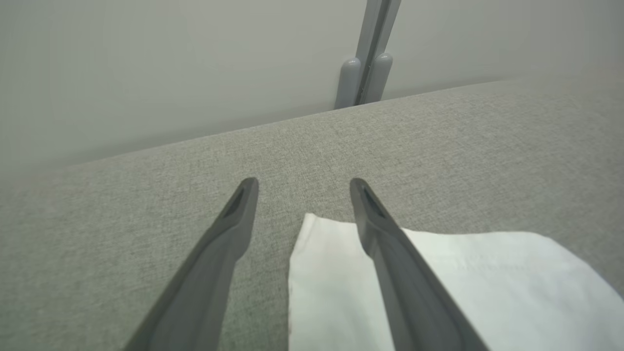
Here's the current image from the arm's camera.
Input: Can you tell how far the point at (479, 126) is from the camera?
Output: 18.6 cm.
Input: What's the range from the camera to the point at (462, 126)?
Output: 18.5 cm.
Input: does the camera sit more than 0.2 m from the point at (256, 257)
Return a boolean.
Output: False
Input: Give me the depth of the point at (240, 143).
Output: 17.5 cm.
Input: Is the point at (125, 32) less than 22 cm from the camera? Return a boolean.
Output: False
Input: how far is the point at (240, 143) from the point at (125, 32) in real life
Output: 29.0 cm.
